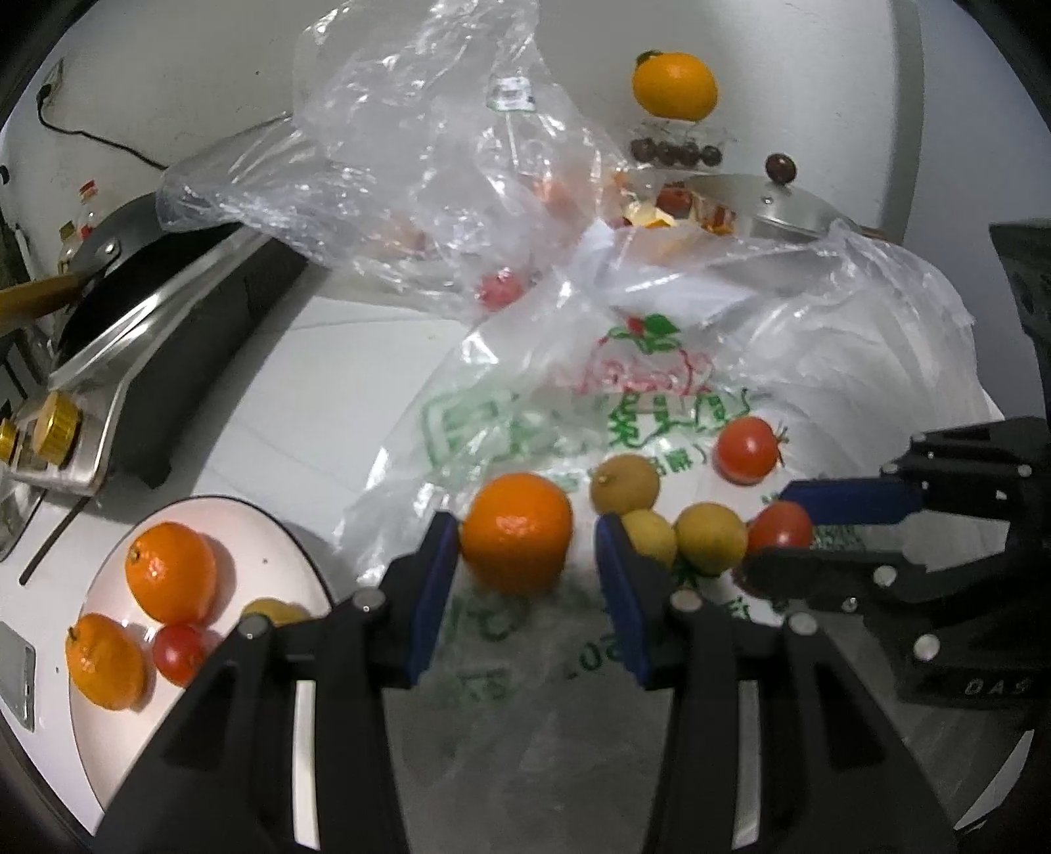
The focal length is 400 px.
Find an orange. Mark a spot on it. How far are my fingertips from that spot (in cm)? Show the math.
Where the fingertips would meet: pixel (522, 528), depth: about 13.1 cm
Orange: pixel (514, 529), depth: about 11.2 cm
Ahead = object depth - fingertip depth = 11.2 - 13.1 = -1.9 cm
Right of the fingertips: about -0.2 cm
Down from the fingertips: about -0.5 cm
Straight-line distance = sqrt(ahead^2 + right^2 + down^2) = sqrt((-1.9)^2 + (-0.2)^2 + (-0.5)^2) = 2.0 cm
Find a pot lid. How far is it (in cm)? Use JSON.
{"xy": [782, 210], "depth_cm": 22.8}
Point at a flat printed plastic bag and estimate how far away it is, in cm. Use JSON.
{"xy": [590, 408], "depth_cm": 17.5}
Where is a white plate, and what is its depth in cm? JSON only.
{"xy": [277, 544], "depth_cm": 12.2}
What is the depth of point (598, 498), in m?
0.143
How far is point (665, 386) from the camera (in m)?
0.171
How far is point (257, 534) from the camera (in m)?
0.128
